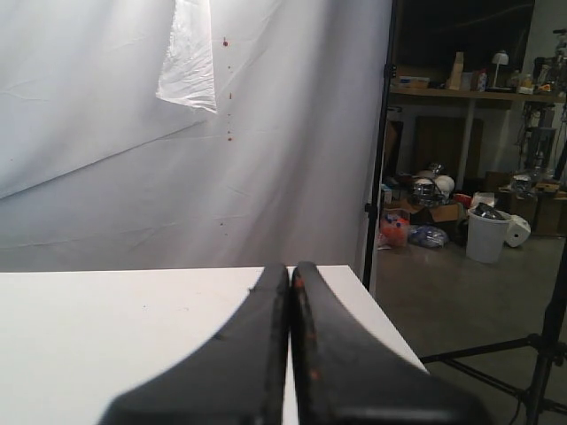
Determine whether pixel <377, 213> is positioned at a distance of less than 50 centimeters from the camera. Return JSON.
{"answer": false}

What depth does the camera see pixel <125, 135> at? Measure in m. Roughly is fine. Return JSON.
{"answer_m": 1.10}

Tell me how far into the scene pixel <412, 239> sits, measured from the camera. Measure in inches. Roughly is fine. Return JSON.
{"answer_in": 110}

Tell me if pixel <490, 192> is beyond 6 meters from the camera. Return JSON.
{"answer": false}

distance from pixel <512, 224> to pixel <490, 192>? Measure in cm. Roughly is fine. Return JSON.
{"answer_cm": 50}

